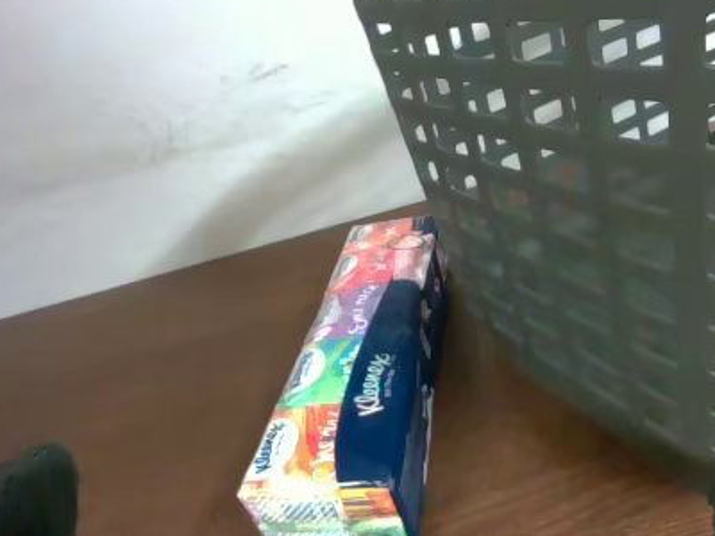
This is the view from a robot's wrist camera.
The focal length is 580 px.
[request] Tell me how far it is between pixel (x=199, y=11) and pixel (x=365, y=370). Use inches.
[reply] ~15.6 inches
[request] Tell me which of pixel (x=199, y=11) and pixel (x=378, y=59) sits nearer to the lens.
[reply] pixel (x=378, y=59)
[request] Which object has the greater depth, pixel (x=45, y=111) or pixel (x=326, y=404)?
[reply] pixel (x=45, y=111)
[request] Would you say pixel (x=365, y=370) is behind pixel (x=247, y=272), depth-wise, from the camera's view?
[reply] no
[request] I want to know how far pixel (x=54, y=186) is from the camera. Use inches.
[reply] ~23.8 inches
